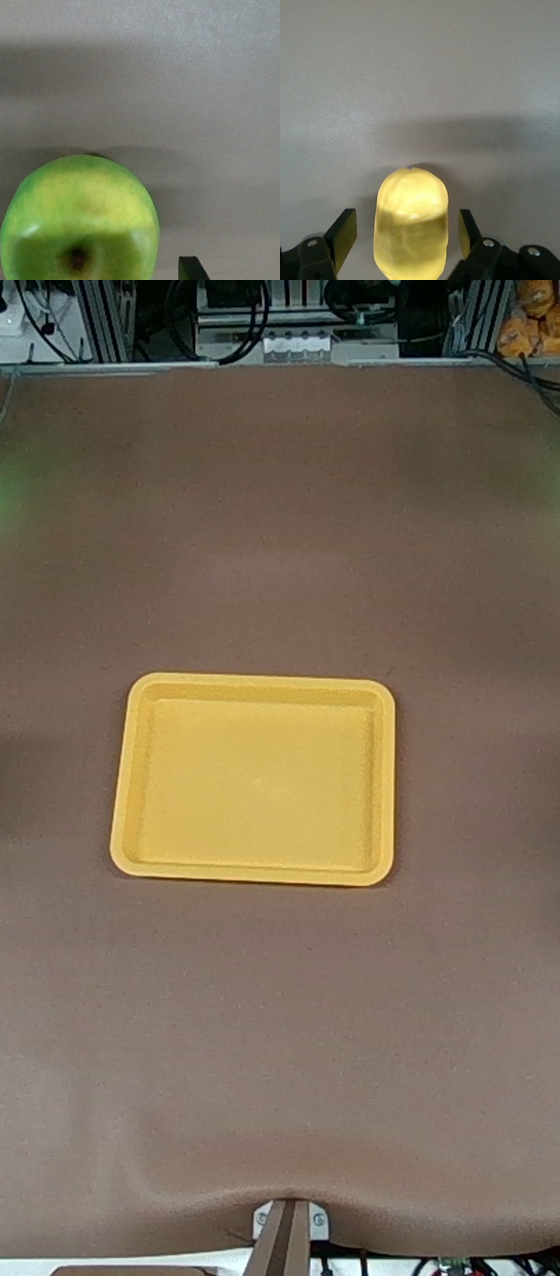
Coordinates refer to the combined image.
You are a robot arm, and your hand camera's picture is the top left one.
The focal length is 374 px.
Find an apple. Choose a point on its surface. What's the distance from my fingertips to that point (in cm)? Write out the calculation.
Where the fingertips would meet: at (69, 264), depth ≈ 16.4 cm
Apple: at (80, 239), depth ≈ 15.9 cm
Forward = object depth - fingertip depth = 15.9 - 16.4 = -0.5 cm
Right of the fingertips ≈ 0.5 cm
Down from the fingertips ≈ -1.3 cm
Distance = sqrt(forward^2 + right^2 + down^2) = sqrt((-0.5)^2 + 0.5^2 + (-1.3)^2) = 1.5 cm
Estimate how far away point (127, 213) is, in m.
0.167
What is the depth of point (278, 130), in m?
0.213
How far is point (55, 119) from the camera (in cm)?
21.6
